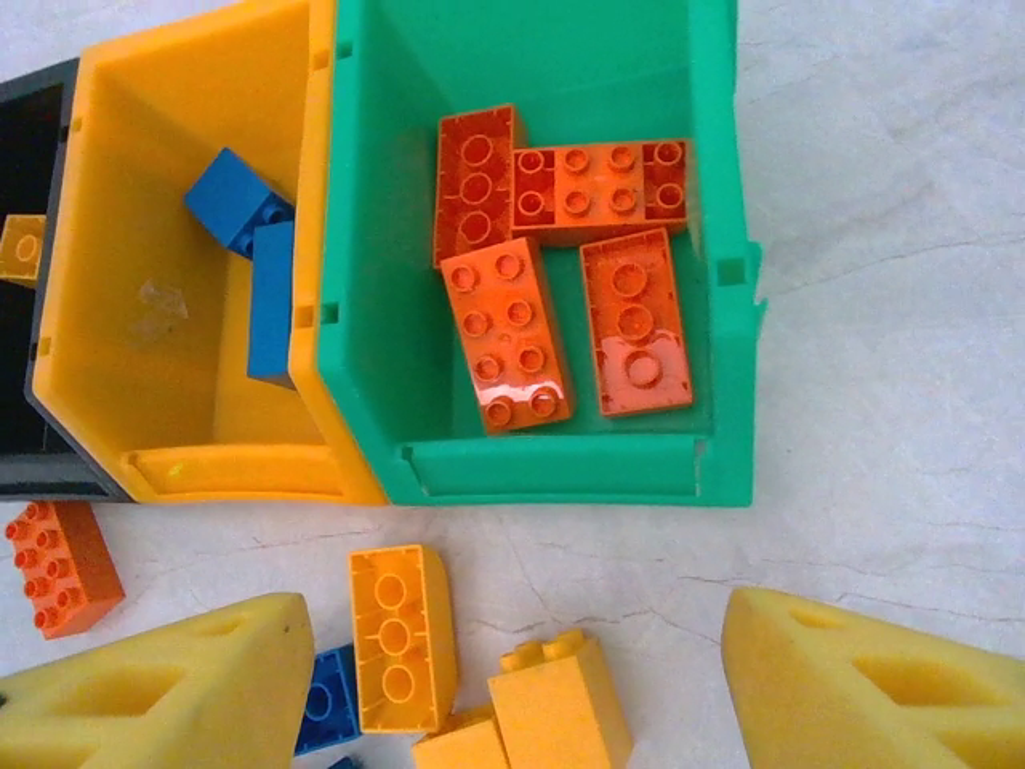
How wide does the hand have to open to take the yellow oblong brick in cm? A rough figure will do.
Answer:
4 cm
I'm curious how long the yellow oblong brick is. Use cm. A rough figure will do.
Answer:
6 cm
